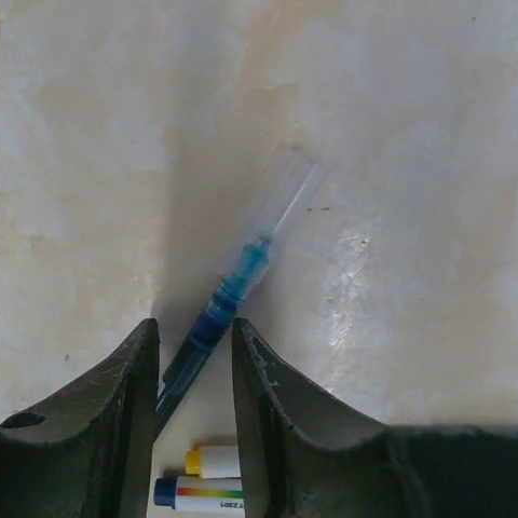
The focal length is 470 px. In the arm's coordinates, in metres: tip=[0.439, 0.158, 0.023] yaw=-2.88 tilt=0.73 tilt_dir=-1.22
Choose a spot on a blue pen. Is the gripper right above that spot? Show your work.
Blue pen: pixel (242, 275)
Spot straight below the gripper: (196, 324)
Error right in the image ≈ 0.015 m
Error up in the image ≈ 0.017 m
Image right, in the arm's axes = (cos(yaw), sin(yaw)) = (cos(-2.88), sin(-2.88)) = (-0.966, -0.259)
Image up, in the arm's axes = (-sin(yaw), cos(yaw)) = (0.259, -0.966)
Move = error right · image right + error up · image up = 0.015 · (-0.966, -0.259) + 0.017 · (0.259, -0.966) = (-0.010, -0.020) m
Target = tip + move = (0.439, 0.158) + (-0.010, -0.020) = (0.429, 0.138) m
Length of the move = √((-0.010)² + (-0.020)²) = 0.022 m
Lined up (within 0.02 m)? 0.022 ≥ 0.02, so no
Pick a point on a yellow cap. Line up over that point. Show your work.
Yellow cap: pixel (194, 461)
Spot straight below the gripper: (196, 324)
Error right in the image ≈ 0.000 m
Error up in the image ≈ -0.046 m
Image right, in the arm's axes = (cos(yaw), sin(yaw)) = (cos(-2.88), sin(-2.88)) = (-0.966, -0.259)
Image up, in the arm's axes = (-sin(yaw), cos(yaw)) = (0.259, -0.966)
Move = error right · image right + error up · image up = 0.000 · (-0.966, -0.259) + (-0.046) · (0.259, -0.966) = (-0.012, 0.044) m
Target = tip + move = (0.439, 0.158) + (-0.012, 0.044) = (0.427, 0.202) m
Length of the move = √((-0.012)² + 0.044²) = 0.046 m
Already lined up (within 0.02 m)? 0.046 ≥ 0.02, so no
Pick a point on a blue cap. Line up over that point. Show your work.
Blue cap: pixel (164, 493)
Spot straight below the gripper: (196, 324)
Error right in the image ≈ -0.010 m
Error up in the image ≈ -0.057 m
Image right, in the arm's axes = (cos(yaw), sin(yaw)) = (cos(-2.88), sin(-2.88)) = (-0.966, -0.259)
Image up, in the arm's axes = (-sin(yaw), cos(yaw)) = (0.259, -0.966)
Move = error right · image right + error up · image up = -0.010 · (-0.966, -0.259) + (-0.057) · (0.259, -0.966) = (-0.005, 0.058) m
Target = tip + move = (0.439, 0.158) + (-0.005, 0.058) = (0.434, 0.216) m
Length of the move = √((-0.005)² + 0.058²) = 0.058 m
Already lined up (within 0.02 m)? 0.058 ≥ 0.02, so no
